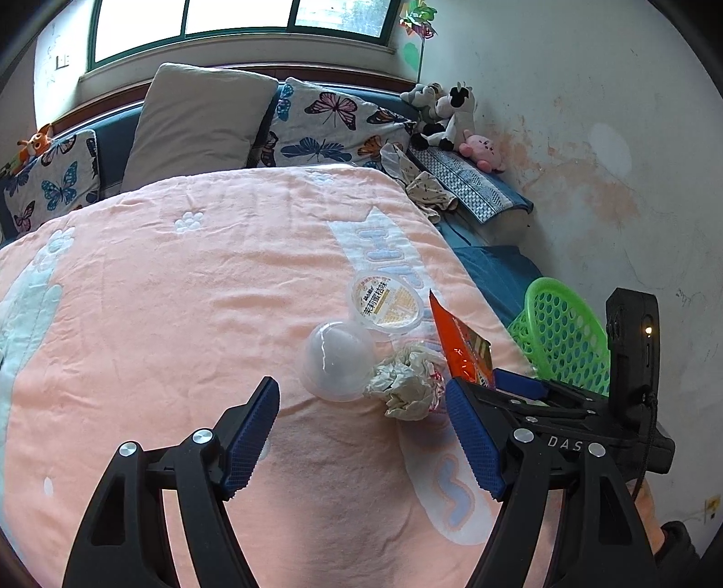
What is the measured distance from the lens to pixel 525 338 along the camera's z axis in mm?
295

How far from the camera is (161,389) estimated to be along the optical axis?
170mm

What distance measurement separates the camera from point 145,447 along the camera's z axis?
0.137 metres

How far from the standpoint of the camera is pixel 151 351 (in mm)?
187

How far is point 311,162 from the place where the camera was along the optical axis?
94.1cm

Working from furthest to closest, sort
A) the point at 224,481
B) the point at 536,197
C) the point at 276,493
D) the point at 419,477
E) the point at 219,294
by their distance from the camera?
the point at 536,197
the point at 219,294
the point at 419,477
the point at 276,493
the point at 224,481

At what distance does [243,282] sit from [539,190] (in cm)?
109.8

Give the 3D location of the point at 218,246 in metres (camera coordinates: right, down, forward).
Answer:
(-0.158, -0.054, 0.280)

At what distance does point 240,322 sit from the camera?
0.746 ft

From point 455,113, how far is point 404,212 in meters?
0.951

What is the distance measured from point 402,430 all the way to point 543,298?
326 mm

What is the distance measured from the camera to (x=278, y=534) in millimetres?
127

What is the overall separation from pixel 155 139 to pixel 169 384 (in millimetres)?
965

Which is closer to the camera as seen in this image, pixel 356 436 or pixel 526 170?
pixel 356 436

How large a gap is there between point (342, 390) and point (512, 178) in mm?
1163

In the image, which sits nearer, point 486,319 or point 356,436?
point 356,436

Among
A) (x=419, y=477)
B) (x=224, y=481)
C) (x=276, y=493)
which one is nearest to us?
(x=224, y=481)

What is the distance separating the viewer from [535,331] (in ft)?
0.871

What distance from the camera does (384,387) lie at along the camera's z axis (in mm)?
175

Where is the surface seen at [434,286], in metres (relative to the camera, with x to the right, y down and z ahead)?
(0.082, -0.009, 0.309)

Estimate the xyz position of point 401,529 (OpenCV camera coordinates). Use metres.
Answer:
(0.028, 0.165, 0.144)

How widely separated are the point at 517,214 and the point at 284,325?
991mm

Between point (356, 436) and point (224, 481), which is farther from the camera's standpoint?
point (356, 436)
